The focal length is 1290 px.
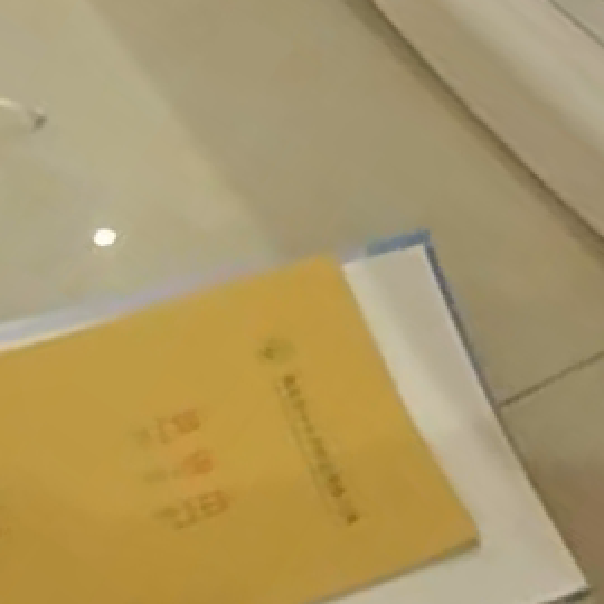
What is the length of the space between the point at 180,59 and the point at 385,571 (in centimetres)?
37.0

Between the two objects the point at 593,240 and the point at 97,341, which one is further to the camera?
the point at 593,240

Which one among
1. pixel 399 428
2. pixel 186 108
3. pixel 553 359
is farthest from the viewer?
pixel 186 108

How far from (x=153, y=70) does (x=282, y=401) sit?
11.19 inches

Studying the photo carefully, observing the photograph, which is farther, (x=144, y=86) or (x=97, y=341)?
(x=144, y=86)

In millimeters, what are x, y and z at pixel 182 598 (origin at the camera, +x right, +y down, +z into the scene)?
(-45, 109, 490)

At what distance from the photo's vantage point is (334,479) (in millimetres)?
525

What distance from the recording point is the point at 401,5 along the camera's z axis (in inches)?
28.00

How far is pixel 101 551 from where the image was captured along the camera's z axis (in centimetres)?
50.1

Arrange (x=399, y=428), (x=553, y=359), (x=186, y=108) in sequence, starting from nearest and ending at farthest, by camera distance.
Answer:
(x=399, y=428)
(x=553, y=359)
(x=186, y=108)

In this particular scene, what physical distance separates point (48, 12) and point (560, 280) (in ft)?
1.179

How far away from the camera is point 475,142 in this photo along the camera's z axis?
698 mm

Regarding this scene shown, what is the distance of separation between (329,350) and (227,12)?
307mm

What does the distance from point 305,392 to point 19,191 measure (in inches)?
8.61

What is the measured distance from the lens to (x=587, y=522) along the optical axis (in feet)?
1.829

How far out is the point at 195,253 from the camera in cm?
63.1

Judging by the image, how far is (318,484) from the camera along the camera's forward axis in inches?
20.62

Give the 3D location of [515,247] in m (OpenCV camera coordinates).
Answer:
(0.105, -0.028, 0.649)

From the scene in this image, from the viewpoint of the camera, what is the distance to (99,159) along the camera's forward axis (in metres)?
0.694

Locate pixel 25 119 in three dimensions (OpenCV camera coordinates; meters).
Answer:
(-0.151, -0.099, 0.695)

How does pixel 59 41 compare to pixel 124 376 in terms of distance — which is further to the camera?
pixel 59 41

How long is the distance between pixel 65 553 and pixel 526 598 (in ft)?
0.563

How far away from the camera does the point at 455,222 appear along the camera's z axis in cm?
65.9
